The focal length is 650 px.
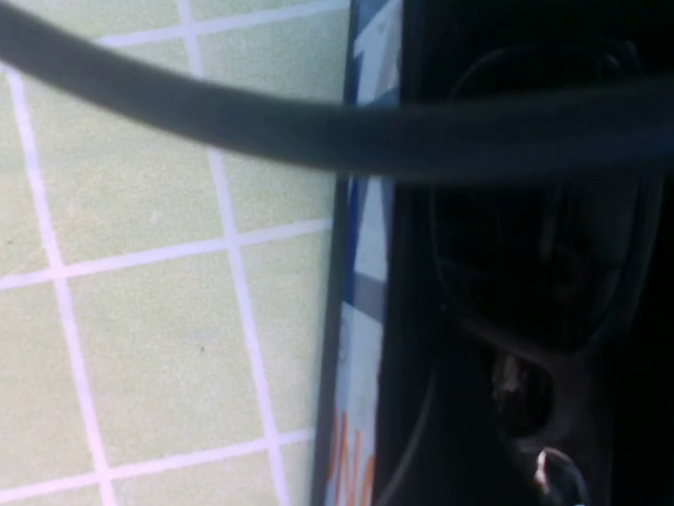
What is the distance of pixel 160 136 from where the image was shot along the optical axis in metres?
0.146

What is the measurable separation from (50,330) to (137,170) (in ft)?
0.133

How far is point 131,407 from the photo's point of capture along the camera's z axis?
14.8 centimetres

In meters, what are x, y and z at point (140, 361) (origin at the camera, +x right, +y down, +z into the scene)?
(-0.044, 0.025, 0.148)

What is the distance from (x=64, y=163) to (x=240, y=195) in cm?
3.9

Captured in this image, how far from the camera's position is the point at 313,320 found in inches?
5.91

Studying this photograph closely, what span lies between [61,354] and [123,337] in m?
0.014

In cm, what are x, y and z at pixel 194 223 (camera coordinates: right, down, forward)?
(-3.2, -0.7, 14.7)

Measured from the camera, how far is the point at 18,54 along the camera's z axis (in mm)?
143

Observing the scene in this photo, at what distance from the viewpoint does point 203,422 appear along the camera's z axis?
0.149 meters

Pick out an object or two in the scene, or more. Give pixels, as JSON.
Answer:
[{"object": "glasses", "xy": [535, 264]}]

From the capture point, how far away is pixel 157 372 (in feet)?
0.486

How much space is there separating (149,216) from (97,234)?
0.039 ft

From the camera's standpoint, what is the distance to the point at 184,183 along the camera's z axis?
147 millimetres

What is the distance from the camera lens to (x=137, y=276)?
0.483 feet
